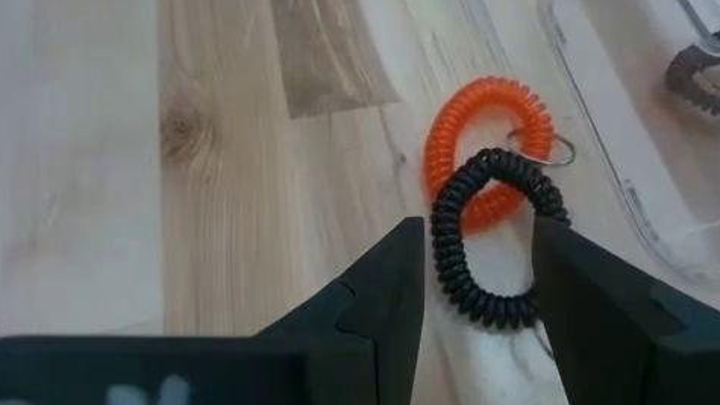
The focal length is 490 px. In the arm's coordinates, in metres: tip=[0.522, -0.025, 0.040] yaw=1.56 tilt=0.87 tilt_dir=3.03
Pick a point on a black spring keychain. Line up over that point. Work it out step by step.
Black spring keychain: at (479, 246)
Spot straight below the gripper: (451, 279)
Error right in the picture ≈ 0.011 m
Error up in the picture ≈ 0.013 m
Picture right, in the arm's axes = (cos(yaw), sin(yaw)) = (cos(1.56), sin(1.56)) = (0.011, 1.000)
Picture up, in the arm's axes = (-sin(yaw), cos(yaw)) = (-1.000, 0.011)
Move = error right × picture right + error up × picture up = 0.011 × (0.011, 1.000) + 0.013 × (-1.000, 0.011) = (-0.013, 0.011) m
Goal = tip + move = (0.522, -0.025) + (-0.013, 0.011) = (0.509, -0.014) m
Length of the move = √((-0.013)² + 0.011²) = 0.017 m
Lined up to begin with (within 0.02 m)? 0.017 < 0.02, so yes
